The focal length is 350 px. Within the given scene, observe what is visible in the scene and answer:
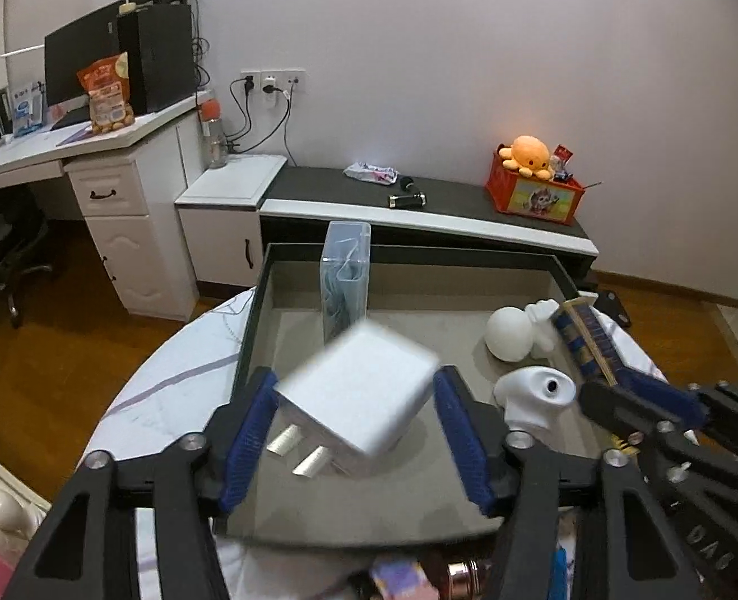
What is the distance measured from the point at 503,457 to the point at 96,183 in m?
1.128

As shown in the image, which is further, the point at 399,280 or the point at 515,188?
the point at 515,188

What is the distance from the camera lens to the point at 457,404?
9.6 cm

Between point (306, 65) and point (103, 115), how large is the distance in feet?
2.311

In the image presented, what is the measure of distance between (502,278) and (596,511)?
0.289 m

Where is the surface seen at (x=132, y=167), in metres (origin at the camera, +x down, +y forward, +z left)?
(-0.354, 0.723, 0.637)

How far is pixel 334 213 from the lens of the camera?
3.315 feet

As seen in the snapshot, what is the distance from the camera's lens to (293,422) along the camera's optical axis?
0.111 m

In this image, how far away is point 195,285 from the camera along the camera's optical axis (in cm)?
120.6

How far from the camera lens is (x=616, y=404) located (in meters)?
0.108

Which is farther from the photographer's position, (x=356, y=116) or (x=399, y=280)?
(x=356, y=116)

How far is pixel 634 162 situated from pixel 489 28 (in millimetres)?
879

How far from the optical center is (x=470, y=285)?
32.6 cm

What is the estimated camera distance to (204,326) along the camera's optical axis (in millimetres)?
282

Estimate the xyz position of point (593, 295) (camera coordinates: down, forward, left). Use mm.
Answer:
(-8, 1093, -837)

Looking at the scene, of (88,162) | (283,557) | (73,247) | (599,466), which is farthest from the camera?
(73,247)

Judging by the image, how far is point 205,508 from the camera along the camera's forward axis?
6.1cm

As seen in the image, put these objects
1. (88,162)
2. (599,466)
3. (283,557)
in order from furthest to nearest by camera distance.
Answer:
1. (88,162)
2. (283,557)
3. (599,466)

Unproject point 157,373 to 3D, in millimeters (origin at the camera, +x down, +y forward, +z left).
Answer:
(62, 239, 171)

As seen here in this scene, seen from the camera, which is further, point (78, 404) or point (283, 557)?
point (78, 404)

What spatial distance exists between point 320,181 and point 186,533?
1218 millimetres

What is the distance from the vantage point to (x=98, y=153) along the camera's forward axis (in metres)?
0.690

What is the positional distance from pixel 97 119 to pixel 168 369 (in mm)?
916
